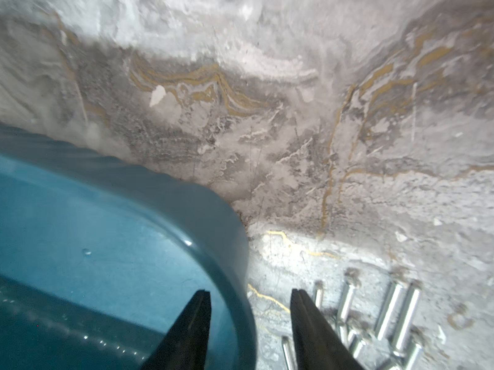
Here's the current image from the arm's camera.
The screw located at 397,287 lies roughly 84 mm from the fingertips.
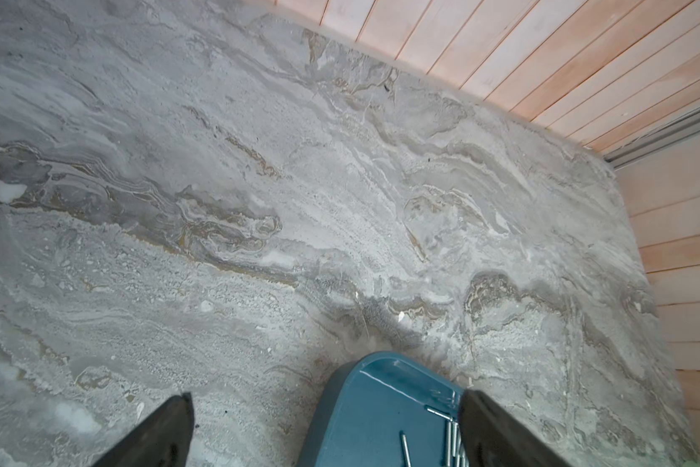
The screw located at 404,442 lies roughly 257 mm from the fingertips.
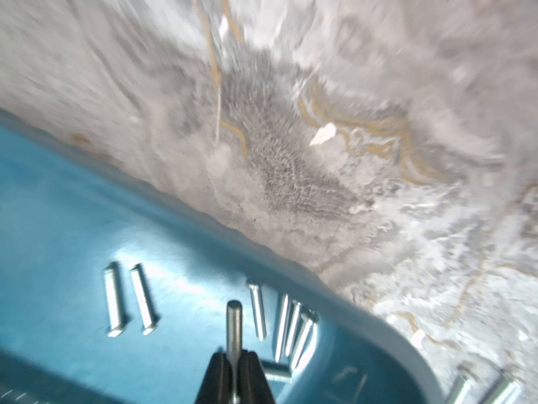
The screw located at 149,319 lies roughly 64 mm from the fingertips.
